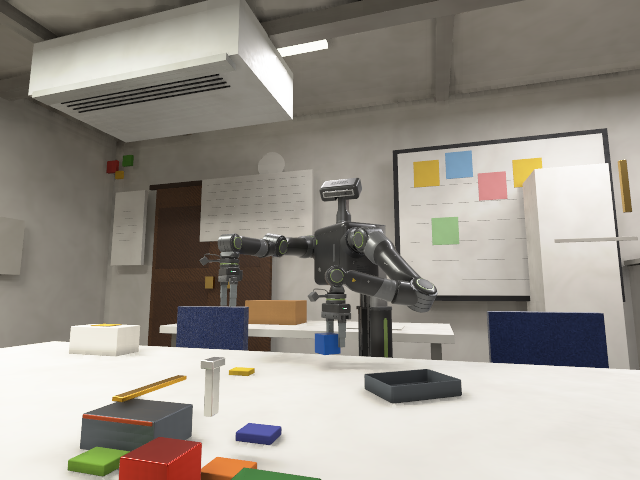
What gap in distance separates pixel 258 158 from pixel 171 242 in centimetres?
142.3

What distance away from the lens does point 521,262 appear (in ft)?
11.016

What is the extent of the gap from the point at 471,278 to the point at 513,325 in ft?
6.162

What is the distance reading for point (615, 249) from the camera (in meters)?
2.793

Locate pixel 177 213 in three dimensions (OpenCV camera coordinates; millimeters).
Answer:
(-1687, -314, 4501)

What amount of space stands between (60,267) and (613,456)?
505.1 cm

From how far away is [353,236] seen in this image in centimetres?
153.7

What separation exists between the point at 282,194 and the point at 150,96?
1.668 metres

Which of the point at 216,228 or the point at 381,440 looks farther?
the point at 216,228

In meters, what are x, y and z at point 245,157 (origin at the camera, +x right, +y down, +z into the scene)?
(-0.890, -0.986, 4.545)

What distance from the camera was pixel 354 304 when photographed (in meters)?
3.946

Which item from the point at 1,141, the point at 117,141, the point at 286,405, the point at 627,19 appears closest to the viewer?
the point at 286,405

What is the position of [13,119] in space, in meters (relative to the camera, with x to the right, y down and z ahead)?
(-3.130, -1.231, 3.884)

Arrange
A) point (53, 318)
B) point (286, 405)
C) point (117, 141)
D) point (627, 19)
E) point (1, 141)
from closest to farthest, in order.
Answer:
1. point (286, 405)
2. point (627, 19)
3. point (1, 141)
4. point (53, 318)
5. point (117, 141)

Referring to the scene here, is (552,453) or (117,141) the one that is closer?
(552,453)

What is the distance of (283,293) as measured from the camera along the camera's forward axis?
418.6 centimetres

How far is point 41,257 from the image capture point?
4.106 meters

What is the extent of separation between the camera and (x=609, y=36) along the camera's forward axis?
3.030 metres

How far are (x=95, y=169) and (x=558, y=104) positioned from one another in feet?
17.281

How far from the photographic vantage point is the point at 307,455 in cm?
53.9

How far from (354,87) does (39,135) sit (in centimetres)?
343.4

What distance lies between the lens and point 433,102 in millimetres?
3977

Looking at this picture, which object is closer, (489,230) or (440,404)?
(440,404)
